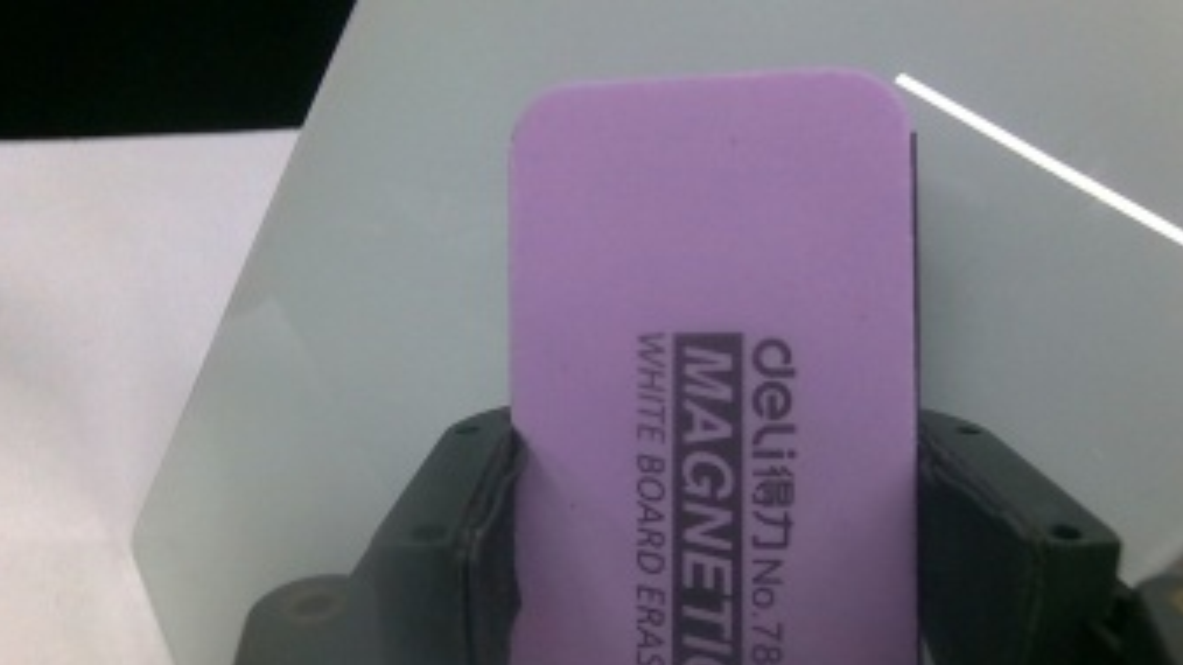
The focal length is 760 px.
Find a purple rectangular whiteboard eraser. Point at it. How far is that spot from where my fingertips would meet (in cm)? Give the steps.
Where the fingertips would meet: at (699, 463), depth ≈ 11.2 cm
Purple rectangular whiteboard eraser: at (715, 390), depth ≈ 8.4 cm
Forward = object depth − fingertip depth = 8.4 − 11.2 = -2.8 cm
Right of the fingertips ≈ 0.0 cm
Down from the fingertips ≈ -1.0 cm
Total distance = √(forward² + right² + down²) = √((-2.8)² + 0.0² + (-1.0)²) = 3.0 cm
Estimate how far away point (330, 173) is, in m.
0.21
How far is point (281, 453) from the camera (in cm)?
21.4
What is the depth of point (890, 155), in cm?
8.2
